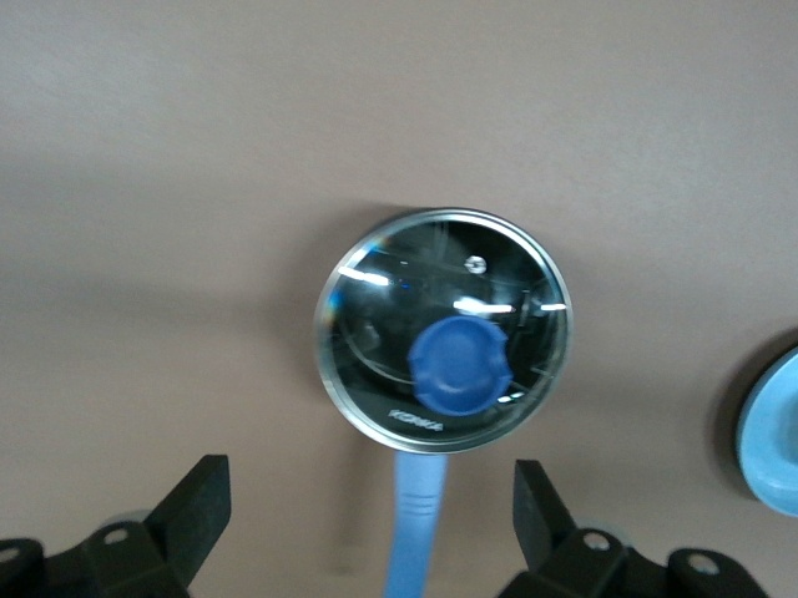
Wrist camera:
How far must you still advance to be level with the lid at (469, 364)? Approx. 121 mm.
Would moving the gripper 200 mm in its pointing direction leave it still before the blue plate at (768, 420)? yes
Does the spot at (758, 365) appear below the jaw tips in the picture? No.
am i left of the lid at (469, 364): yes
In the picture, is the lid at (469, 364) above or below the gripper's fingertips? Above.
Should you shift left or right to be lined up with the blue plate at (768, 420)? Right.
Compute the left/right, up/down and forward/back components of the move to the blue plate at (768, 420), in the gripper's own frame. Right by 349 mm, down by 70 mm, forward by 275 mm.
